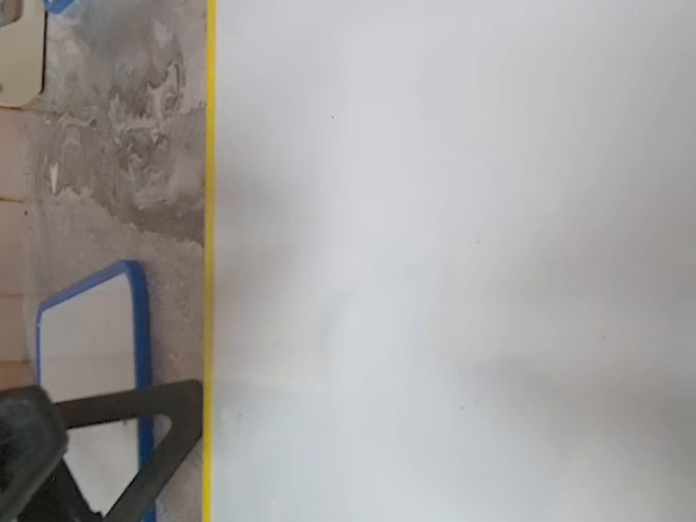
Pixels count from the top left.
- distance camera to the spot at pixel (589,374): 12.4 cm
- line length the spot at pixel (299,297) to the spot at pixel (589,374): 10.8 cm
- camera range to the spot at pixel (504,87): 14.5 cm
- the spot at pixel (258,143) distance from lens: 24.4 cm
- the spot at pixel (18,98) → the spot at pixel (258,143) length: 33.5 cm
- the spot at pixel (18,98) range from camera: 52.2 cm
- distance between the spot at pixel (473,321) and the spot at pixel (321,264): 6.5 cm
